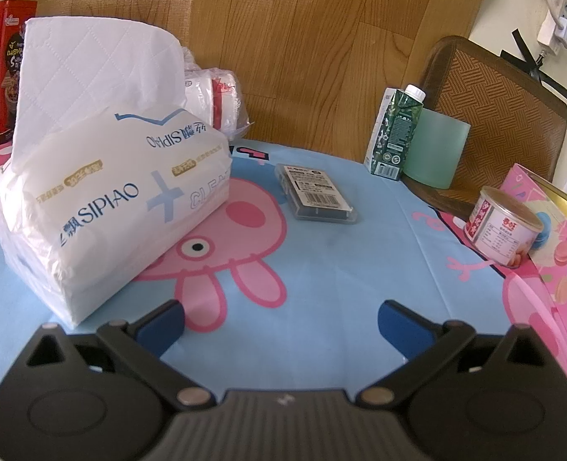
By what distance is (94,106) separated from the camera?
132 millimetres

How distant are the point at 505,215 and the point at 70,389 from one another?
0.338m

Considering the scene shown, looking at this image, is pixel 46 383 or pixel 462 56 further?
pixel 462 56

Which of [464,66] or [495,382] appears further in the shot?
[464,66]

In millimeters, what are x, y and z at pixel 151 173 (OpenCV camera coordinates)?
(-73, -31, 158)

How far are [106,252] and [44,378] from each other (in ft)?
0.272

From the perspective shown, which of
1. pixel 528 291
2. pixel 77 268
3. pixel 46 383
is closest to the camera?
pixel 46 383

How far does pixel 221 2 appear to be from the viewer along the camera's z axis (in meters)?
0.333

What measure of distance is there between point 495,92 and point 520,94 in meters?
0.061

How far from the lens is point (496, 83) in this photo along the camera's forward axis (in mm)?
367

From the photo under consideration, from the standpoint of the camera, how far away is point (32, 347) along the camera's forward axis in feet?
0.211

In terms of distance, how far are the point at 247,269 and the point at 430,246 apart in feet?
0.565

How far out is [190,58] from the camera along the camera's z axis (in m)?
0.344

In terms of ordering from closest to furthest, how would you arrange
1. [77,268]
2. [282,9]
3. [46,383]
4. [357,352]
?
[46,383]
[77,268]
[357,352]
[282,9]

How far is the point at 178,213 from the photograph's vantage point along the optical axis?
176 millimetres

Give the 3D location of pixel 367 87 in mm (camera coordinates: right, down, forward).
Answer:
(124, -210, 411)

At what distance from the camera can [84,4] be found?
30.3cm

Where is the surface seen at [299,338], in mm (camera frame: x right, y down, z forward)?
(9, 56, 156)

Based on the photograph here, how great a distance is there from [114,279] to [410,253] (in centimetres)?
21.9

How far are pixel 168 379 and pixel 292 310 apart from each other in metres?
0.110

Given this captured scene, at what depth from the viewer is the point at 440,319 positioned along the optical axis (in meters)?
0.186

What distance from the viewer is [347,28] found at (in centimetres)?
35.7

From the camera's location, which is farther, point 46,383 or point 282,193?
point 282,193
